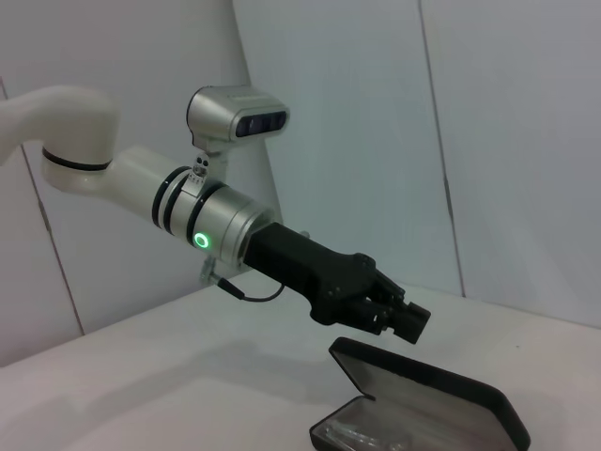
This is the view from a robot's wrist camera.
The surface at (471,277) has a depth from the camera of 69 cm.
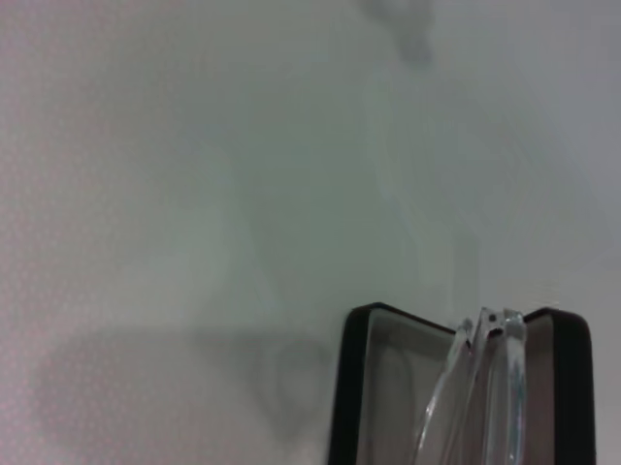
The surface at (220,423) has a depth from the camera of 20 cm.
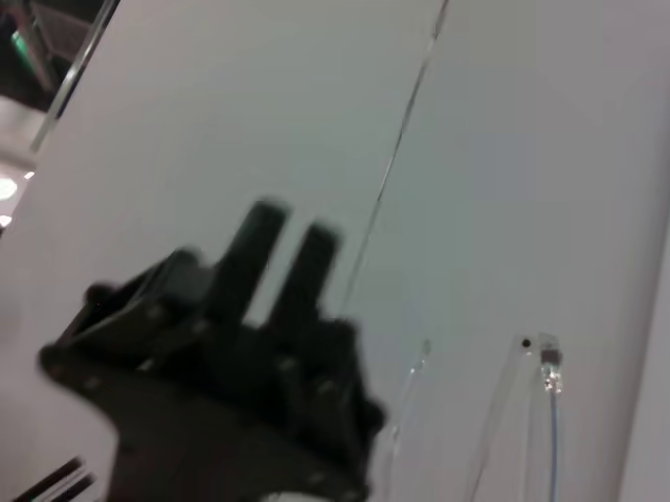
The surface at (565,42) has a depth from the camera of 80 cm.
